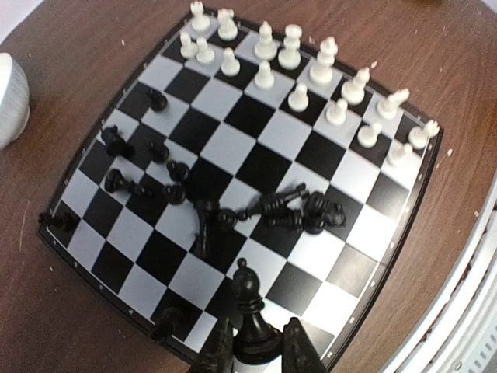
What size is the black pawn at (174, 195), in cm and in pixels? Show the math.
Actual size ≈ 1.4 cm
Endpoints: (174, 185), (174, 204)
Size in pixels = 204 - 185 = 19 px
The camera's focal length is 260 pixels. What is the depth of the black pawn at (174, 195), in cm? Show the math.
Distance = focal length * actual size / size in pixels = 260 * 1.4 / 19 = 19.2 cm
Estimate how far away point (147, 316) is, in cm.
17.3
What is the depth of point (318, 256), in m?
0.180
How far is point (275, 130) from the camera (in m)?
0.196
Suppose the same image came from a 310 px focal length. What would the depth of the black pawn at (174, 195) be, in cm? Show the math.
Distance = focal length * actual size / size in pixels = 310 * 1.4 / 19 = 22.8 cm
